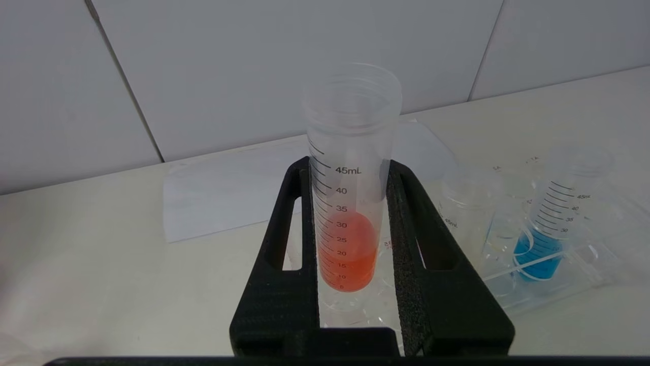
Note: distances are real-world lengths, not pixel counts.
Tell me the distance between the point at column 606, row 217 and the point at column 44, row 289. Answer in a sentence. The segment joining the point at column 606, row 217 and the point at column 44, row 289 has a length of 19.7 inches.
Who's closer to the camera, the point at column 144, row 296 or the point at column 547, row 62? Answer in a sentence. Between the point at column 144, row 296 and the point at column 547, row 62, the one more in the foreground is the point at column 144, row 296.
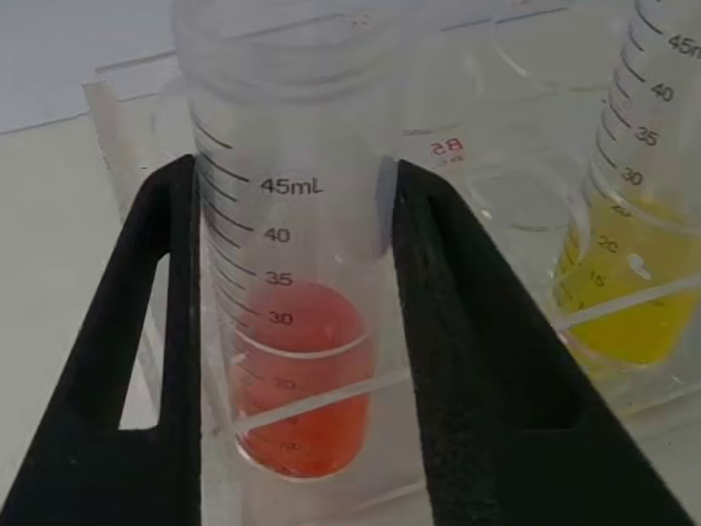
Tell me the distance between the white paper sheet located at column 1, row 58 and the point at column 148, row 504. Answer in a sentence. The segment joining the white paper sheet located at column 1, row 58 and the point at column 148, row 504 has a length of 8.7 inches.
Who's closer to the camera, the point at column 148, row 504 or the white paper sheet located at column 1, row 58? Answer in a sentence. Between the point at column 148, row 504 and the white paper sheet located at column 1, row 58, the one more in the foreground is the point at column 148, row 504.
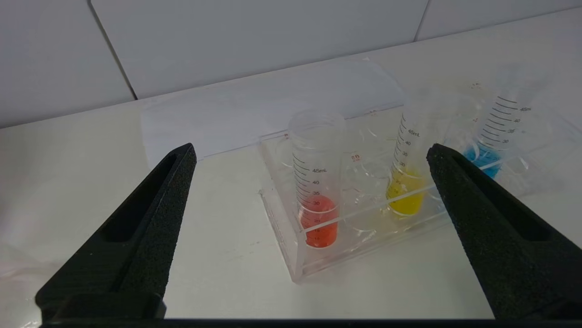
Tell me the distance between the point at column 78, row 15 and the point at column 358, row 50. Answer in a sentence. The segment joining the point at column 78, row 15 and the point at column 358, row 50 has a length of 13.1 inches.
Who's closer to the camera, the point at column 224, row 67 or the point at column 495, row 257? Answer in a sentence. Between the point at column 224, row 67 and the point at column 495, row 257, the one more in the foreground is the point at column 495, row 257.
